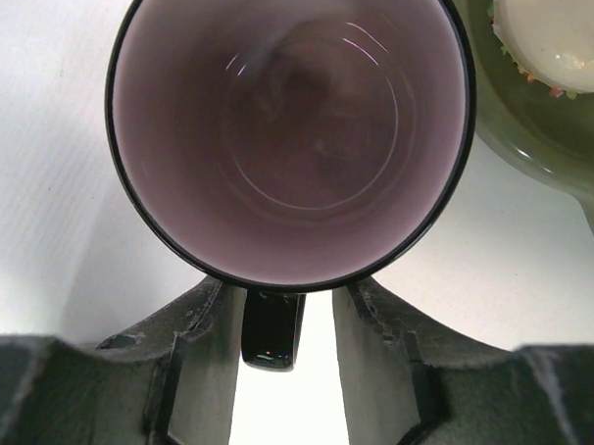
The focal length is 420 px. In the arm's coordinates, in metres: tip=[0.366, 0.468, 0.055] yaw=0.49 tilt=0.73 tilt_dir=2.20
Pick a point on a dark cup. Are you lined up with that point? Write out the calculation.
Dark cup: at (291, 86)
Where the gripper would land, going straight down: (302, 229)
Gap right in the image ≈ 0.002 m
Gap up in the image ≈ 0.058 m
Image right, in the arm's axes = (cos(yaw), sin(yaw)) = (cos(0.49), sin(0.49)) = (0.882, 0.471)
Image up, in the arm's axes = (-sin(yaw), cos(yaw)) = (-0.471, 0.882)
Move = gap right × image right + gap up × image up = 0.002 × (0.882, 0.471) + 0.058 × (-0.471, 0.882) = (-0.026, 0.052) m
Goal = tip + move = (0.366, 0.468) + (-0.026, 0.052) = (0.340, 0.520) m
Distance to move = √((-0.026)² + 0.052²) = 0.058 m
Lined up (within 0.02 m)? 0.058 ≥ 0.02, so no
